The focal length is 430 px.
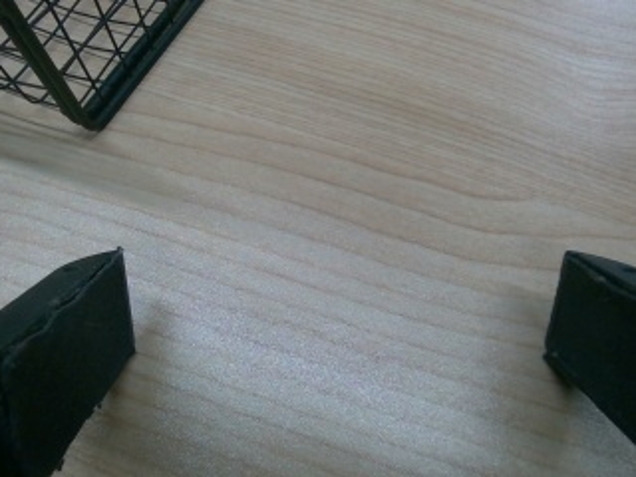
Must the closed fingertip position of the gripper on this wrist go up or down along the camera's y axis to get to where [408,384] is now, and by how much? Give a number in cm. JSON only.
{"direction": "down", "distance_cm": 2.3}

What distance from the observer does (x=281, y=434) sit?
8.8 centimetres

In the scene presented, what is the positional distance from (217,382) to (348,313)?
0.108 feet

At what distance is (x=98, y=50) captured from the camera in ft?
0.441

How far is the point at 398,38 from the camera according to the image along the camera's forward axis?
142mm

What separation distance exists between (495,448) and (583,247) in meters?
0.055

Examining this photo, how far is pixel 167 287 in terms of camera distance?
0.101m

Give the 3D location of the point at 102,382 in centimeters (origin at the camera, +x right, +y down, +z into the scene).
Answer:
(-3.8, 2.5, 7.4)

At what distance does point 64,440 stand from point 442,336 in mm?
76

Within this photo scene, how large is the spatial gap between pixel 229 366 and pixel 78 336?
35mm

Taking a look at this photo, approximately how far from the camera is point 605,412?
0.075 meters

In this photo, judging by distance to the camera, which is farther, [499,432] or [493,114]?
[493,114]

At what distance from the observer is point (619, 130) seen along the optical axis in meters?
0.127

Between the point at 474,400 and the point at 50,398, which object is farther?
the point at 474,400

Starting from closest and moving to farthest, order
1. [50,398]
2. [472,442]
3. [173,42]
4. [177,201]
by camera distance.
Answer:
[50,398], [472,442], [177,201], [173,42]

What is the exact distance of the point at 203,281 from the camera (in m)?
0.102

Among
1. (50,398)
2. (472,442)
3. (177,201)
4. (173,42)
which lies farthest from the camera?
(173,42)

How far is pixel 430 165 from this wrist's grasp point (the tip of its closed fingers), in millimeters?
39

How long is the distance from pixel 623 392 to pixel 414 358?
3.7 cm

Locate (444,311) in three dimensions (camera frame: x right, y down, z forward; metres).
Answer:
(0.029, 0.017, 0.101)

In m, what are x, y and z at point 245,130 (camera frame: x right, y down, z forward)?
(-0.021, -0.031, 0.123)

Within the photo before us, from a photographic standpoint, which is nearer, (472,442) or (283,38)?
(472,442)

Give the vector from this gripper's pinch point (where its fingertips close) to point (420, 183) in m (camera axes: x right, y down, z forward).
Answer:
(0.023, -0.023, 0.004)

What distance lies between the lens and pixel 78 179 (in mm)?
113

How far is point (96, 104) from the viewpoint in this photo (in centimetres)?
11.9

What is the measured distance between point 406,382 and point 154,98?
0.346 ft

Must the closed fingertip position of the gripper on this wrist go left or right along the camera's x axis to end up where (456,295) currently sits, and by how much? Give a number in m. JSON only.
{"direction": "right", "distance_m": 0.028}
